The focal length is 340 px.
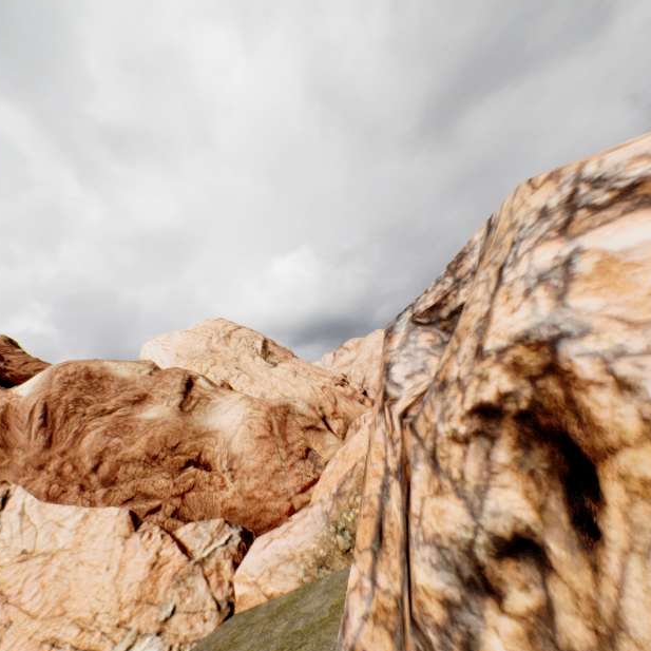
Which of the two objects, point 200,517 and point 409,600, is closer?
point 409,600

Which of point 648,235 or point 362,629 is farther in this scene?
point 362,629

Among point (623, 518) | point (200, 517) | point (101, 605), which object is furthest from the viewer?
point (200, 517)

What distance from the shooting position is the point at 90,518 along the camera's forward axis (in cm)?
1496

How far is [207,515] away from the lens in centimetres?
1630

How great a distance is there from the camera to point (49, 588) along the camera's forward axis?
40.4 feet

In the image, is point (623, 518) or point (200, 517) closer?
point (623, 518)

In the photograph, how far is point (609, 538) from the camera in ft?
8.76

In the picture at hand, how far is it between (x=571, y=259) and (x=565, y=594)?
3.10 metres

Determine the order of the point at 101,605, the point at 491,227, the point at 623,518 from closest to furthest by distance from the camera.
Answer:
1. the point at 623,518
2. the point at 491,227
3. the point at 101,605

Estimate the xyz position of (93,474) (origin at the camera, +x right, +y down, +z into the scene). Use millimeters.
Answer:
(-10984, 7073, 15752)

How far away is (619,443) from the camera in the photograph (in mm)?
2680

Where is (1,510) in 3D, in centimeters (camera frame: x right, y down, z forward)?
(-1421, 813, 1454)

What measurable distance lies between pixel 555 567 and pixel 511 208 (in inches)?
169

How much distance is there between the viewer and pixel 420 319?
25.7ft

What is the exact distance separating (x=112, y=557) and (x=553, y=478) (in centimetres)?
1660

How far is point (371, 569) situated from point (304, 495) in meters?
13.9

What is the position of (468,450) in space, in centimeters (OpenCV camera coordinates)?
(163, 143, 384)

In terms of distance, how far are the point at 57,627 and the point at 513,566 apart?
15582mm

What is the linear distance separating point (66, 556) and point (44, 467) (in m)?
4.31

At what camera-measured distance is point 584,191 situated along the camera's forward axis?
381 cm

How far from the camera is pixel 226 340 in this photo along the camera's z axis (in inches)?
1121

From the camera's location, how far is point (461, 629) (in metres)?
3.60
